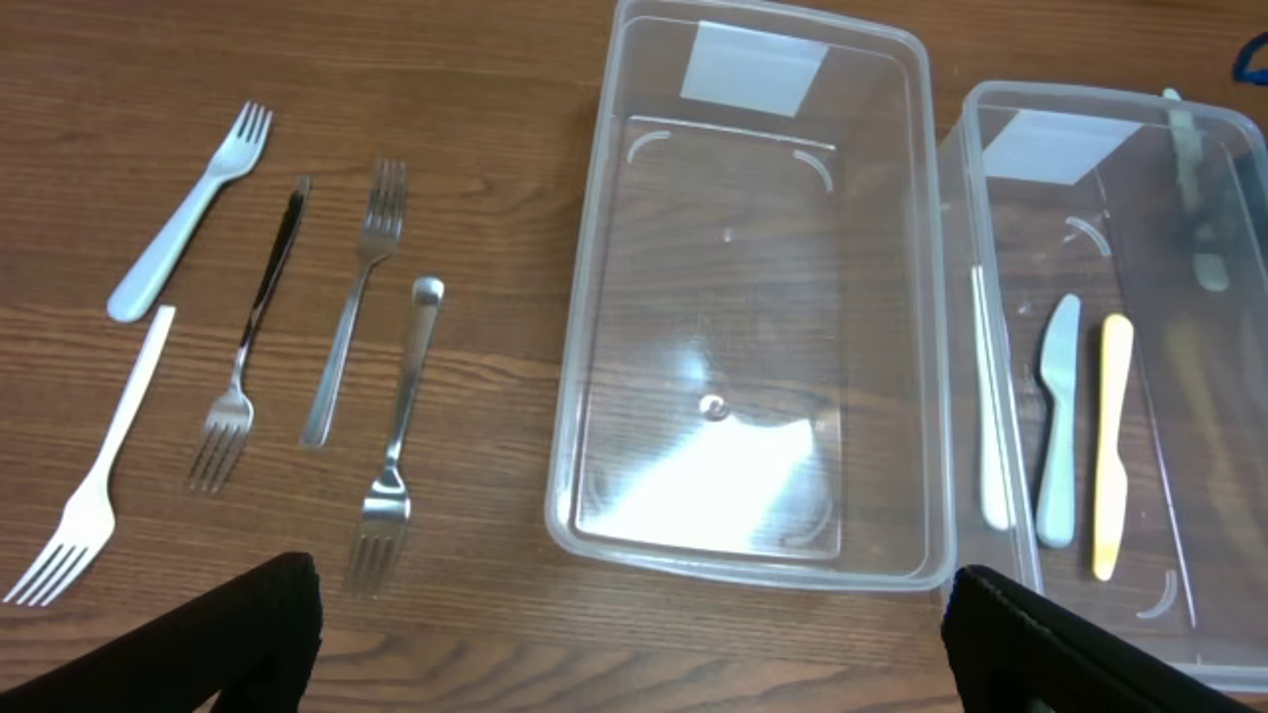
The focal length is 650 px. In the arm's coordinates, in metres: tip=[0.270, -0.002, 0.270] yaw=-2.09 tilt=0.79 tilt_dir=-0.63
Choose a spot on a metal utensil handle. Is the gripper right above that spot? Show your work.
Metal utensil handle: pixel (428, 288)
Spot straight below the gripper: (577, 580)
Gap right in the image: about -0.099 m
Gap up in the image: about 0.171 m
Image right, in the arm's axes = (cos(yaw), sin(yaw)) = (cos(-2.09), sin(-2.09)) = (-0.496, -0.868)
Image up, in the arm's axes = (-sin(yaw), cos(yaw)) = (0.868, -0.496)
Move = gap right * image right + gap up * image up = -0.099 * (-0.496, -0.868) + 0.171 * (0.868, -0.496) = (0.198, 0.001) m
Target = tip + move = (0.270, -0.002) + (0.198, 0.001) = (0.468, -0.001) m
Distance to move = sqrt(0.198^2 + 0.001^2) = 0.198 m
Lined up (within 0.02 m)? 0.198 >= 0.02, so no
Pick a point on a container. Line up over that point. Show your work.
Container: pixel (749, 466)
Spot straight below the gripper: (577, 580)
Gap right in the image: about 0.101 m
Gap up in the image: about 0.067 m
Image right, in the arm's axes = (cos(yaw), sin(yaw)) = (cos(-2.09), sin(-2.09)) = (-0.496, -0.868)
Image up, in the arm's axes = (-sin(yaw), cos(yaw)) = (0.868, -0.496)
Move = gap right * image right + gap up * image up = 0.101 * (-0.496, -0.868) + 0.067 * (0.868, -0.496) = (0.008, -0.121) m
Target = tip + move = (0.270, -0.002) + (0.008, -0.121) = (0.278, -0.123) m
Distance to move = sqrt(0.008^2 + (-0.121)^2) = 0.121 m
Lined up to begin with (within 0.02 m)? 0.121 >= 0.02, so no
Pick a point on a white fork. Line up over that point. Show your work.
White fork: pixel (234, 157)
Spot straight below the gripper: (577, 580)
Gap right in the image: about -0.231 m
Gap up in the image: about 0.254 m
Image right, in the arm's axes = (cos(yaw), sin(yaw)) = (cos(-2.09), sin(-2.09)) = (-0.496, -0.868)
Image up, in the arm's axes = (-sin(yaw), cos(yaw)) = (0.868, -0.496)
Move = gap right * image right + gap up * image up = -0.231 * (-0.496, -0.868) + 0.254 * (0.868, -0.496) = (0.335, 0.075) m
Target = tip + move = (0.270, -0.002) + (0.335, 0.075) = (0.605, 0.073) m
Distance to move = sqrt(0.335^2 + 0.075^2) = 0.343 m
Lined up to begin with (within 0.02 m)? 0.343 >= 0.02, so no
